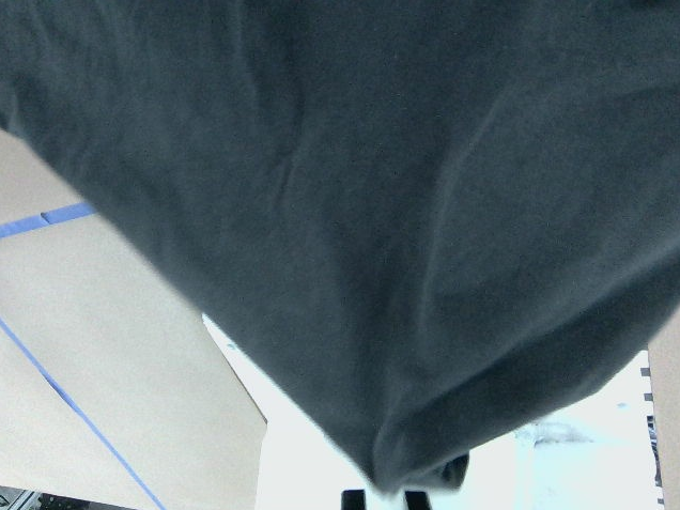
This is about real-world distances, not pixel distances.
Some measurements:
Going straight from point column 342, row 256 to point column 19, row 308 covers 39.3 cm.
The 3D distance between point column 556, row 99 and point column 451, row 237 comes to 6.1 cm.
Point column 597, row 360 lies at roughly 20.3 cm from the camera.
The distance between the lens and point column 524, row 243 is 18.9 cm.
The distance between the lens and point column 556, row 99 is 16.8 cm.
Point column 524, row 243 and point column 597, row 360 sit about 6.1 cm from each other.
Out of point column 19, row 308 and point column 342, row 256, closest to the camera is point column 342, row 256.
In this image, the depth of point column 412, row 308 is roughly 21.0 cm.
